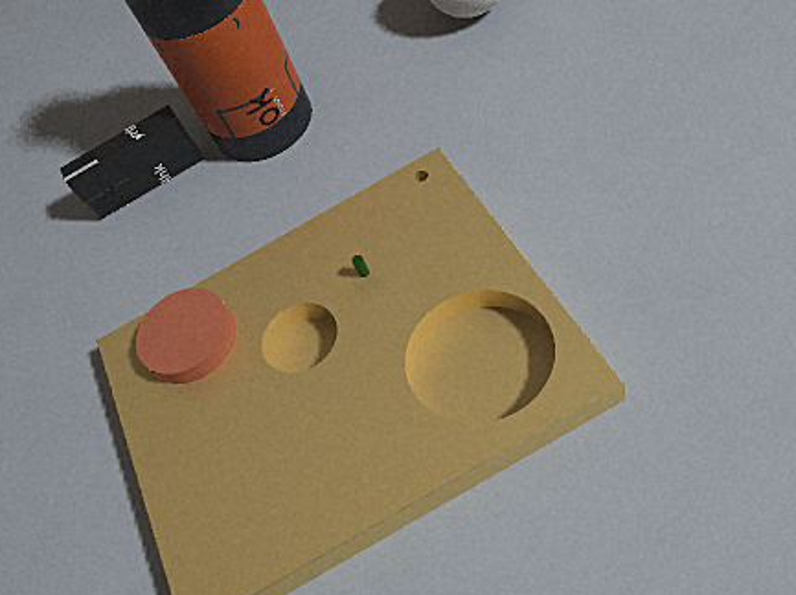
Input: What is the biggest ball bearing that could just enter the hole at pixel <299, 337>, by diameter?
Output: 1.1 inches
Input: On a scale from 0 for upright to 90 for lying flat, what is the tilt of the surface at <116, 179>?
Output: 0 deg
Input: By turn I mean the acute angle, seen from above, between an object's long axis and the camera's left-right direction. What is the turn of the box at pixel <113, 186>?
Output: 28 deg
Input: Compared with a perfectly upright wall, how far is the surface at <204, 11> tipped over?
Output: 0 deg
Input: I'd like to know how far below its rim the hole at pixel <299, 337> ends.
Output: 0.4 inches
